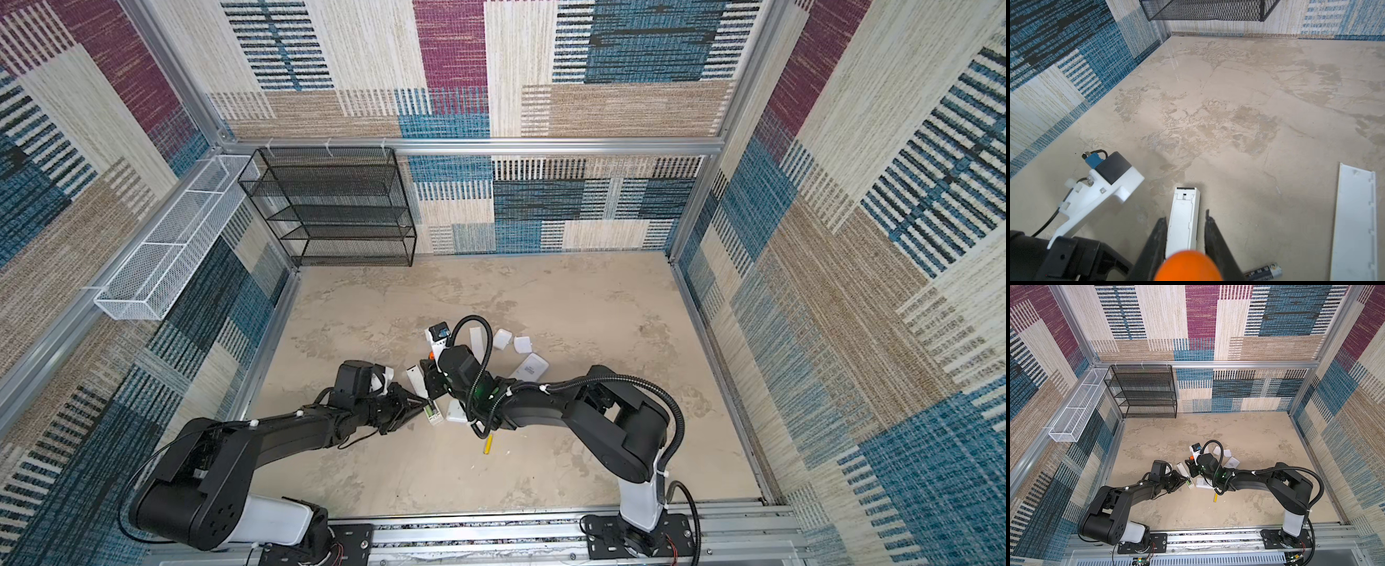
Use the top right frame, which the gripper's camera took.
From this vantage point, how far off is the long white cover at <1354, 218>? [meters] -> 0.171
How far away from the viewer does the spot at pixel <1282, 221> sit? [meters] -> 0.182
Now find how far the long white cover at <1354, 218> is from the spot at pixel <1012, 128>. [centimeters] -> 64.0
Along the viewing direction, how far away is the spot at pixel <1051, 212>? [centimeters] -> 24.6
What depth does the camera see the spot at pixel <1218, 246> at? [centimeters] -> 7.3
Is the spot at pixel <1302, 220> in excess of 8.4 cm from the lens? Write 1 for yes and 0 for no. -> 1
